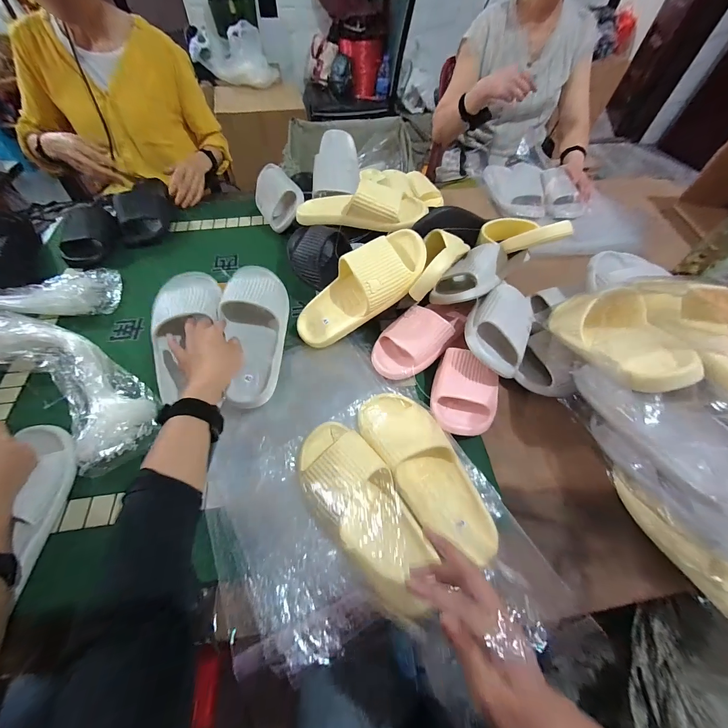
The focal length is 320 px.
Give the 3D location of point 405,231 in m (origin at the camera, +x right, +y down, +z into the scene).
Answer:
(0.071, -0.228, 0.540)

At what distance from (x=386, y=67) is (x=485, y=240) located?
167.4 cm

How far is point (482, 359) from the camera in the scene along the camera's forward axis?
0.465 meters

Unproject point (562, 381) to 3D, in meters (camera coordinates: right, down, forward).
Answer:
(0.322, 0.028, 0.511)

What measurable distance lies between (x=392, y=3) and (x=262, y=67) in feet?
2.358

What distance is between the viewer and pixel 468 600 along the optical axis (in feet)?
0.816

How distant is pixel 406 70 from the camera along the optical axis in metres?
1.670

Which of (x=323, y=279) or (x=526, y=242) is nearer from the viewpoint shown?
(x=526, y=242)

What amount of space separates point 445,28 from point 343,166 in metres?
1.578

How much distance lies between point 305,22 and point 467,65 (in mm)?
1258

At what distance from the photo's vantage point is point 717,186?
74.8cm

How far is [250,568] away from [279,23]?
2.352m

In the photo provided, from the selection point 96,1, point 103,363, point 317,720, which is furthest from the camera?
point 96,1

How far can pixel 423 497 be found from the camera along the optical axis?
421mm

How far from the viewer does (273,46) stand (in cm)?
166.5

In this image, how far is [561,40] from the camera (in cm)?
89.1

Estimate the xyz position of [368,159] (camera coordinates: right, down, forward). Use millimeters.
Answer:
(14, -671, 1034)

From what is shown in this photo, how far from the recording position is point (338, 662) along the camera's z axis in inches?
15.38

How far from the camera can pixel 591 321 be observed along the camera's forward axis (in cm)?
45.7

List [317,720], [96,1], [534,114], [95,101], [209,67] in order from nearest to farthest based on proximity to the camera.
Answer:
1. [317,720]
2. [96,1]
3. [95,101]
4. [534,114]
5. [209,67]

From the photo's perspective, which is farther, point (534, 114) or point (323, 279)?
point (534, 114)

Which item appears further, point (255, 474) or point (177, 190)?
point (177, 190)

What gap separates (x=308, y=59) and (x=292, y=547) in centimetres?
230.0
